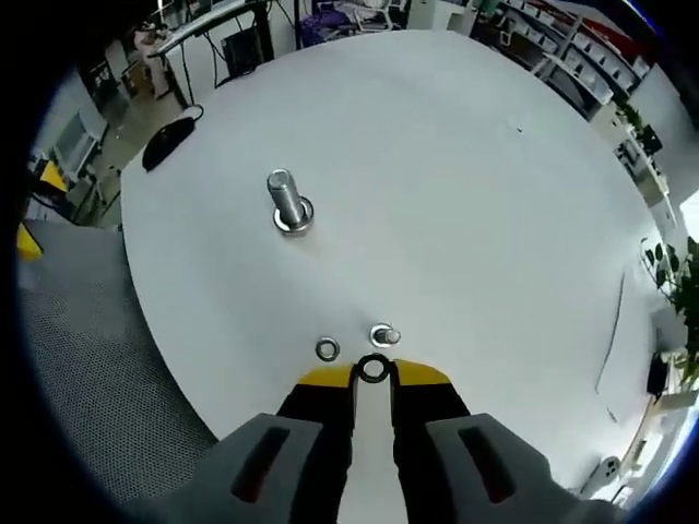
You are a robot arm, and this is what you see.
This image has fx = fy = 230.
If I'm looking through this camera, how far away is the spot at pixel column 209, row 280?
18.5 centimetres.

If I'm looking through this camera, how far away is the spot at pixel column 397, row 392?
7.7 centimetres.

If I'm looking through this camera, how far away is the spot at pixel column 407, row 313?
18.6 centimetres.

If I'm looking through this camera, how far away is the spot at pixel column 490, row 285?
19.8 centimetres.

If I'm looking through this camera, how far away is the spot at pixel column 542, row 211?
23.3 centimetres.

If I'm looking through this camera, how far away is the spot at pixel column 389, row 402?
16.2 centimetres.

